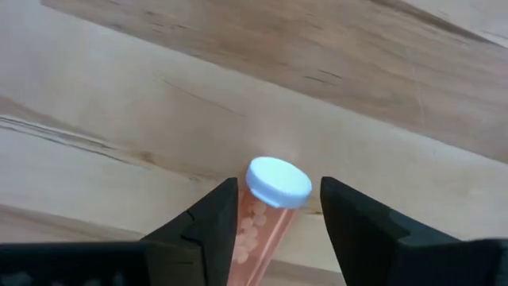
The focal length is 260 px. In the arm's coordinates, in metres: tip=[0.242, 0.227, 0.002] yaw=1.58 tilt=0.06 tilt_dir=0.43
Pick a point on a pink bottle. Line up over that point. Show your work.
Pink bottle: at (266, 214)
Where the gripper would land: (284, 186)
Gap right in the image ~ -0.008 m
Gap up in the image ~ -0.017 m
Image right, in the arm's axes = (cos(yaw), sin(yaw)) = (cos(1.58), sin(1.58)) = (-0.009, 1.000)
Image up, in the arm's axes = (-sin(yaw), cos(yaw)) = (-1.000, -0.009)
Move = gap right * image right + gap up * image up = -0.008 * (-0.009, 1.000) + (-0.017) * (-1.000, -0.009) = (0.017, -0.008) m
New position = tip + move = (0.242, 0.227) + (0.017, -0.008) = (0.259, 0.219) m
Distance to move = sqrt(0.017**2 + (-0.008)**2) = 0.019 m
Already lined up (within 0.02 m)? 0.019 < 0.02, so yes
